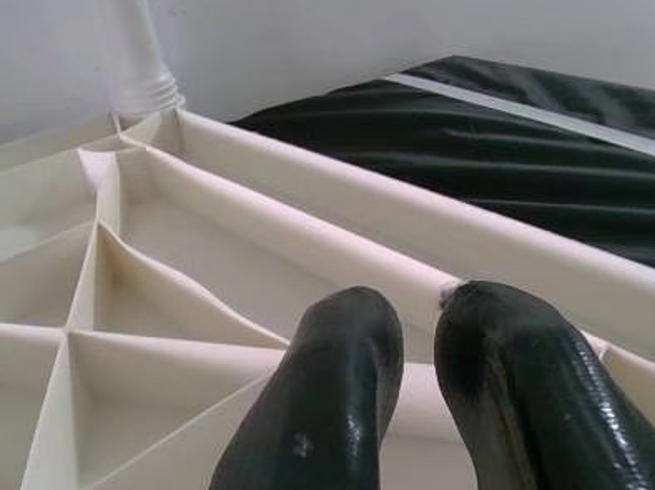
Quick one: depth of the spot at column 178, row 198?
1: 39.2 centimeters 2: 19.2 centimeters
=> 1
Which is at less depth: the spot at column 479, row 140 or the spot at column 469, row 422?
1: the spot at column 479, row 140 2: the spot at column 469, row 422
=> 2
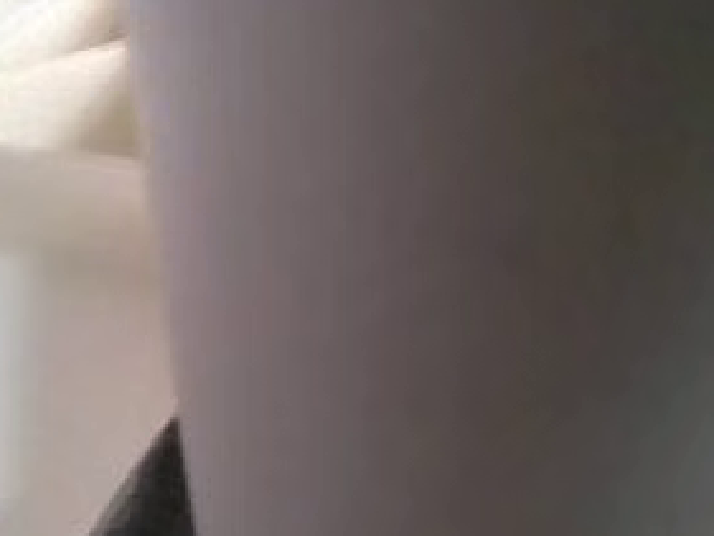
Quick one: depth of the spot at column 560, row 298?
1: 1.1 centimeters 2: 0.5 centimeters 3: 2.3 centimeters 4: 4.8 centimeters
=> 4
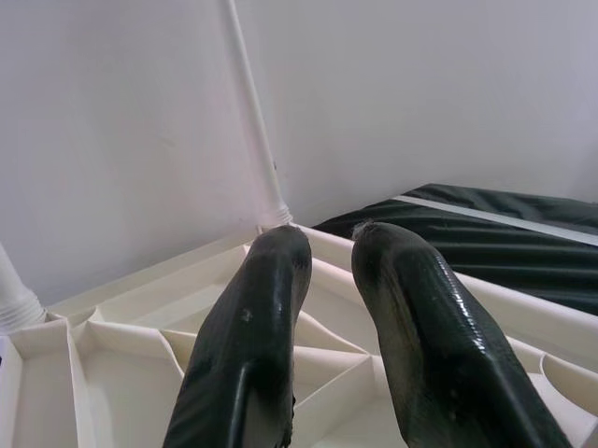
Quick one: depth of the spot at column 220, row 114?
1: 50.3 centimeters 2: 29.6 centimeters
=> 1
